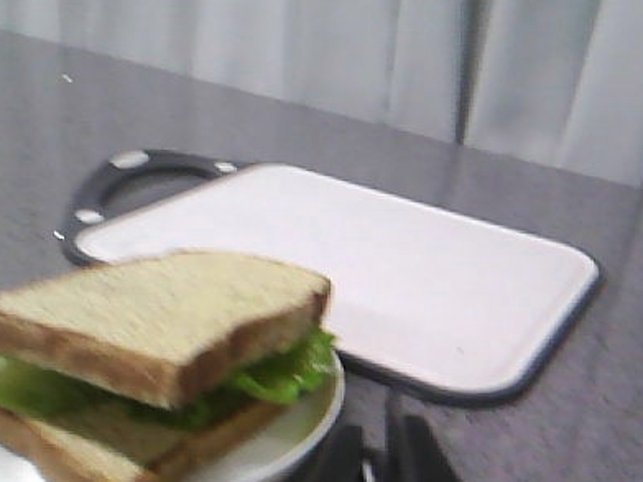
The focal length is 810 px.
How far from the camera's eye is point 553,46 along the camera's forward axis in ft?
2.567

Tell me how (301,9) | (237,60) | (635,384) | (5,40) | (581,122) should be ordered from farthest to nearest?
(5,40) > (237,60) > (301,9) > (581,122) > (635,384)

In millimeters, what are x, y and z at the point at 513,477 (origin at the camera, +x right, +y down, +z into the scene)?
(88, 108, 364)

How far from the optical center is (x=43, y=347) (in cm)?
31.6

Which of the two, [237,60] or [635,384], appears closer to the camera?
[635,384]

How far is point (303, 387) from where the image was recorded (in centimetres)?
34.8

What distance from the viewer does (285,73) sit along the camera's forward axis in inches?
36.61

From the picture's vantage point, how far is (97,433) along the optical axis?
0.337 m

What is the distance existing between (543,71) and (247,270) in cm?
50.0

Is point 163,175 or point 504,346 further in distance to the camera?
point 163,175

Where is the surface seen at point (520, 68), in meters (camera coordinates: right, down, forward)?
(0.197, -0.171, 0.800)

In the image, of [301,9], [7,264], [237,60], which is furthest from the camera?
[237,60]

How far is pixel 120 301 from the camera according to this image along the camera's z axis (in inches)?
13.82

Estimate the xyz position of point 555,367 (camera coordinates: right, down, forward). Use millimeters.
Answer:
(133, 72, 455)

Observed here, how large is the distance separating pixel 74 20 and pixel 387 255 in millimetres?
682

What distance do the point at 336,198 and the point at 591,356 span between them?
25.5 cm

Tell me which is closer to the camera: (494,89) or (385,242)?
(385,242)

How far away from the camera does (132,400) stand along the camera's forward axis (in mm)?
357

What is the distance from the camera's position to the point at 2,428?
0.345 metres

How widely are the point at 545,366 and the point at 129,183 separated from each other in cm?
35.1

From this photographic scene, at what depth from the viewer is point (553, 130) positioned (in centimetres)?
81.0

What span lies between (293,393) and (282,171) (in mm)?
375

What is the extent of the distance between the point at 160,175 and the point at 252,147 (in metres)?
0.126
